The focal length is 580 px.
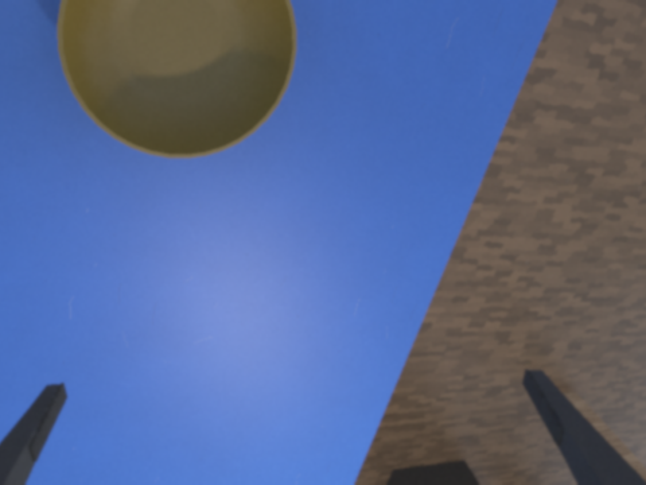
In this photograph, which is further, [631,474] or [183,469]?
[183,469]

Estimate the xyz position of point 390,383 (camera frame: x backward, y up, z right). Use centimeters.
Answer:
(-68.4, -16.5, 8.0)

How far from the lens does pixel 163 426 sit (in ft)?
1.961

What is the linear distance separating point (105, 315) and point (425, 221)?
31.1 cm

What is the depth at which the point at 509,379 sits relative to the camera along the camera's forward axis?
2.216 metres

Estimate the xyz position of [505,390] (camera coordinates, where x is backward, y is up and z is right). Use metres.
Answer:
(-2.247, -0.564, 0.695)

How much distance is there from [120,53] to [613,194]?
1.798 meters

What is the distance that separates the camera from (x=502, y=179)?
166.4 cm

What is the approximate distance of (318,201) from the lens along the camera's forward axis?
0.512 metres

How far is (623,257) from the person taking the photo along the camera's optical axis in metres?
2.045

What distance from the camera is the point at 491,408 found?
228.7 cm

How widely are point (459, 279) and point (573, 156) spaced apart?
485 millimetres

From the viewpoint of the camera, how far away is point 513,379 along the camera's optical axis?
2.225m

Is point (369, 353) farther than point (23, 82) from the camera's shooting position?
Yes

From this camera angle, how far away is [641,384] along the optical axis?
101.13 inches

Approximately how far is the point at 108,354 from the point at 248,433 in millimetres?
201

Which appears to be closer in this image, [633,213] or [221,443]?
[221,443]
